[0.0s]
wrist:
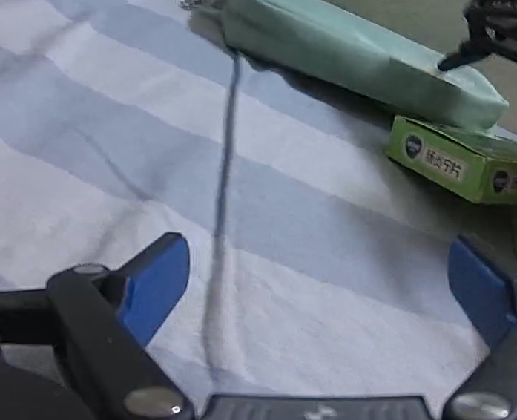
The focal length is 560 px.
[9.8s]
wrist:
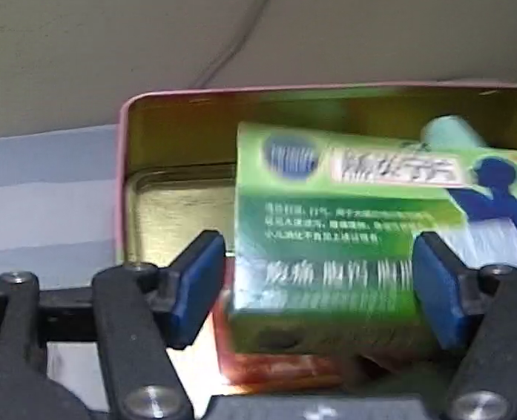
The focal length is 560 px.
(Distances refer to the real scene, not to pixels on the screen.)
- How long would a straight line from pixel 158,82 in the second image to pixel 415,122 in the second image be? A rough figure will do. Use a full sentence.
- A string stretched from pixel 158,82 in the second image to pixel 415,122 in the second image would measure 19 cm.
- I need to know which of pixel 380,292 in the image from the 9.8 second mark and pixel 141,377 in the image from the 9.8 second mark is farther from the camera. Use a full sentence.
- Depth comparison of pixel 380,292 in the image from the 9.8 second mark and pixel 141,377 in the image from the 9.8 second mark: the farther is pixel 380,292 in the image from the 9.8 second mark.
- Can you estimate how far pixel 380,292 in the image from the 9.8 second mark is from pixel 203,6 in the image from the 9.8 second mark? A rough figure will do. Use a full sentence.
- The distance from pixel 203,6 in the image from the 9.8 second mark to pixel 380,292 in the image from the 9.8 second mark is 29 cm.
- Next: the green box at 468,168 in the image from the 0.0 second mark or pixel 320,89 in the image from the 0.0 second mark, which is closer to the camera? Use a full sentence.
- Of the green box at 468,168 in the image from the 0.0 second mark and pixel 320,89 in the image from the 0.0 second mark, the one in front from the camera's view is the green box at 468,168 in the image from the 0.0 second mark.
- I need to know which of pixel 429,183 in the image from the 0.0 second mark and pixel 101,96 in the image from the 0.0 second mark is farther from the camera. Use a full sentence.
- Of pixel 429,183 in the image from the 0.0 second mark and pixel 101,96 in the image from the 0.0 second mark, the one sitting further away is pixel 429,183 in the image from the 0.0 second mark.
